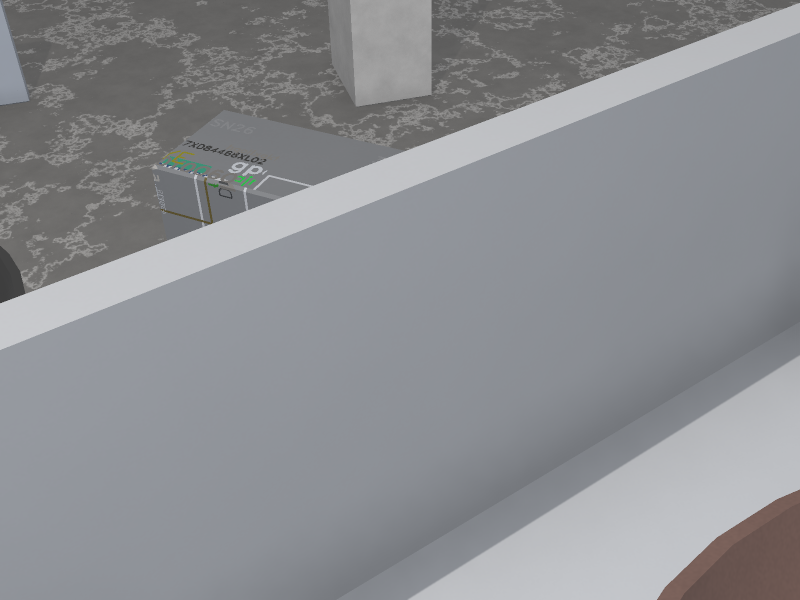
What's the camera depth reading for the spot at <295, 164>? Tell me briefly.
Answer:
Approximately 248 millimeters.
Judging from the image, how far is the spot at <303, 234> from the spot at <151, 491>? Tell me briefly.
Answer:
60 millimeters
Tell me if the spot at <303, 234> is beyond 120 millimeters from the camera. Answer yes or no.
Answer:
yes
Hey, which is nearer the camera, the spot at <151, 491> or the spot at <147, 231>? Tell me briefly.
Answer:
Should be the spot at <151, 491>.
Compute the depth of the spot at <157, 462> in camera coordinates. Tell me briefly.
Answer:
That's 186 millimeters.
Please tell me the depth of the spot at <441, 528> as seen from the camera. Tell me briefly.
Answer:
That's 262 millimeters.
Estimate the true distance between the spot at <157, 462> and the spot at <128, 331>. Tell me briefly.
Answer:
About 33 millimeters apart.
